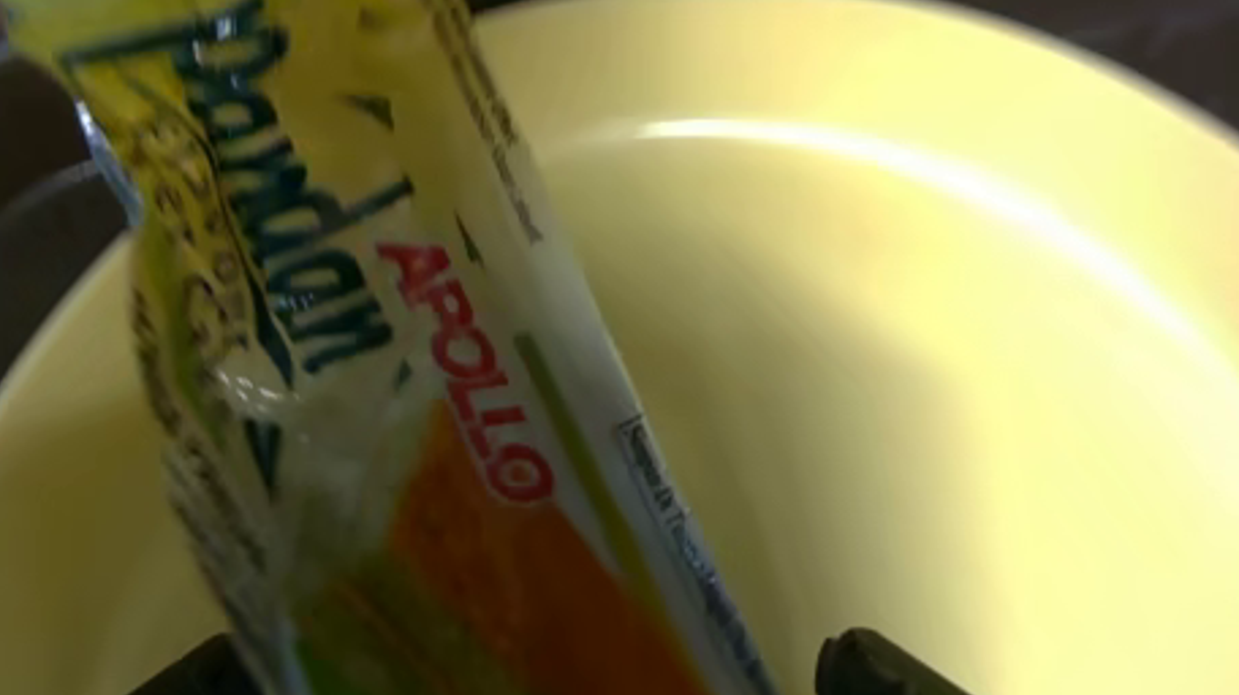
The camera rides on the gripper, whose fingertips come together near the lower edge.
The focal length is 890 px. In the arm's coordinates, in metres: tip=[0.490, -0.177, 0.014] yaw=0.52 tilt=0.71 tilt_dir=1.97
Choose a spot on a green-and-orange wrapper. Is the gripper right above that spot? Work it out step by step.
Green-and-orange wrapper: at (495, 647)
Where the gripper would land: (528, 680)
Gap right in the image ≈ -0.003 m
Gap up in the image ≈ 0.004 m
Image right, in the arm's axes = (cos(yaw), sin(yaw)) = (cos(0.52), sin(0.52)) = (0.868, 0.497)
Image up, in the arm's axes = (-sin(yaw), cos(yaw)) = (-0.497, 0.868)
Move = gap right · image right + gap up · image up = -0.003 · (0.868, 0.497) + 0.004 · (-0.497, 0.868) = (-0.005, 0.002) m
Target = tip + move = (0.490, -0.177) + (-0.005, 0.002) = (0.485, -0.175) m
Distance to move = √((-0.005)² + 0.002²) = 0.005 m
Lined up (within 0.02 m)? 0.005 < 0.02, so yes
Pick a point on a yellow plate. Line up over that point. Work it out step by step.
Yellow plate: at (1003, 321)
Where the gripper would land: (528, 680)
Gap right in the image ≈ 0.062 m
Gap up in the image ≈ 0.044 m
Image right, in the arm's axes = (cos(yaw), sin(yaw)) = (cos(0.52), sin(0.52)) = (0.868, 0.497)
Image up, in the arm's axes = (-sin(yaw), cos(yaw)) = (-0.497, 0.868)
Move = gap right · image right + gap up · image up = 0.062 · (0.868, 0.497) + 0.044 · (-0.497, 0.868) = (0.032, 0.069) m
Target = tip + move = (0.490, -0.177) + (0.032, 0.069) = (0.522, -0.108) m
Distance to move = √(0.032² + 0.069²) = 0.076 m
Lined up already (within 0.02 m)? 0.076 ≥ 0.02, so no
